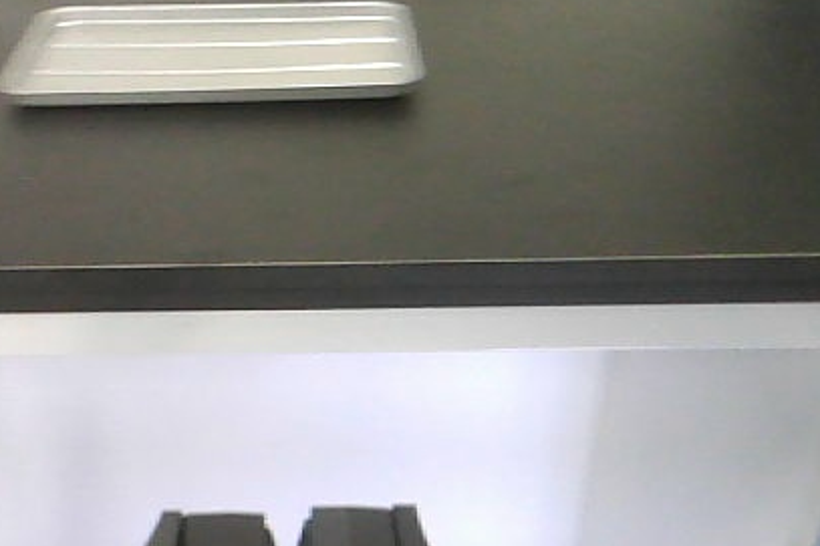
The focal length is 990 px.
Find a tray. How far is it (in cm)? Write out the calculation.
Location: (234, 51)
Endpoints: (10, 57), (417, 47)
Size in the image = √((417 - 10)² + (57 - 47)²) = 407 px
True size ≈ 24.3 cm
Distance = focal length · true size / size in the image = 990 · 24.3 / 407 = 59.1 cm
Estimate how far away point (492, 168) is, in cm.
47.9
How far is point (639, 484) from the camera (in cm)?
80.6
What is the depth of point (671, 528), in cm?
74.3
